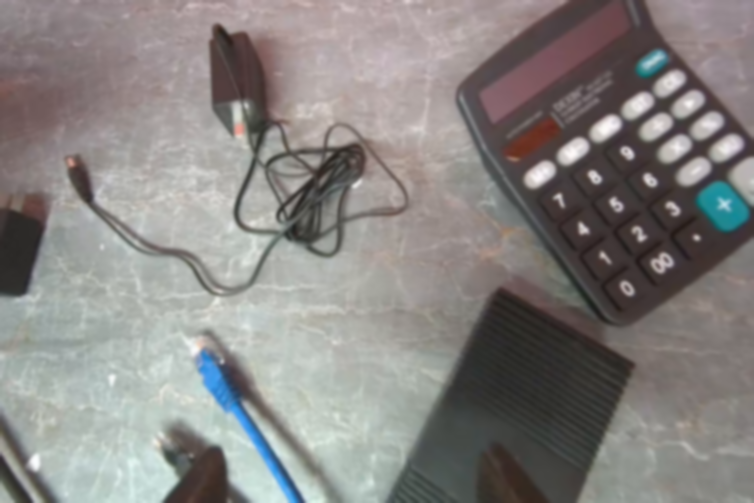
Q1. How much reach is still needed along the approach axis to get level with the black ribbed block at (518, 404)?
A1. The black ribbed block at (518, 404): 74 mm.

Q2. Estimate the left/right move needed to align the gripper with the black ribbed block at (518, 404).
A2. From here, 80 mm to the right.

